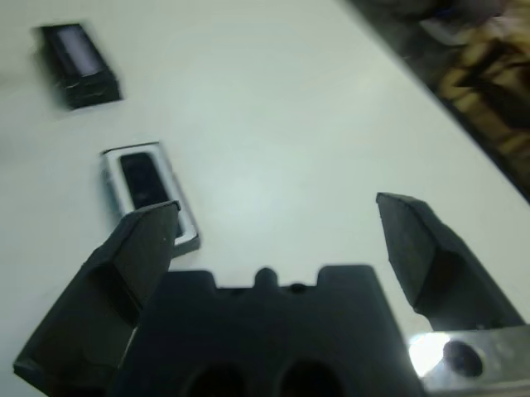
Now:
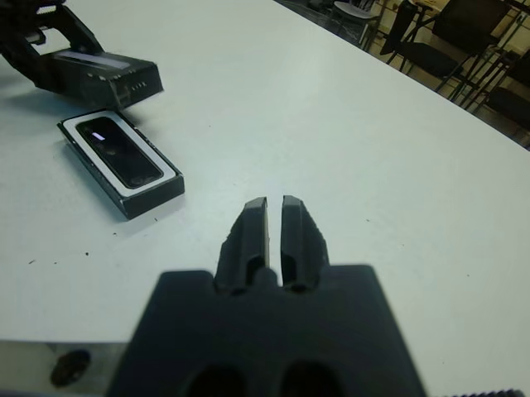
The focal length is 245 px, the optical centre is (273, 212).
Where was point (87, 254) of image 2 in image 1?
hidden
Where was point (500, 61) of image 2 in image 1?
out of view
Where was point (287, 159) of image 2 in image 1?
[315, 225]
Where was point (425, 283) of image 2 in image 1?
out of view
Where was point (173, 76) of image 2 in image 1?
[228, 103]
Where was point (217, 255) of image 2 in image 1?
hidden
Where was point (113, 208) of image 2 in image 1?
hidden
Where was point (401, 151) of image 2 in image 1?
hidden
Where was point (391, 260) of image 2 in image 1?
hidden
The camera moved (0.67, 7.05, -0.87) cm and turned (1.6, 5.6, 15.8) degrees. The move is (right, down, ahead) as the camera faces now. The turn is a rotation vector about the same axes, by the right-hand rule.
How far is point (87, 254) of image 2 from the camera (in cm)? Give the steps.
Same point in image 1: hidden, so can't triangulate
Estimated depth ≈ 16.7 cm
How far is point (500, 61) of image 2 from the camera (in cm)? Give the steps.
Same point in image 1: out of view, so can't triangulate
Estimated depth ≈ 175.2 cm
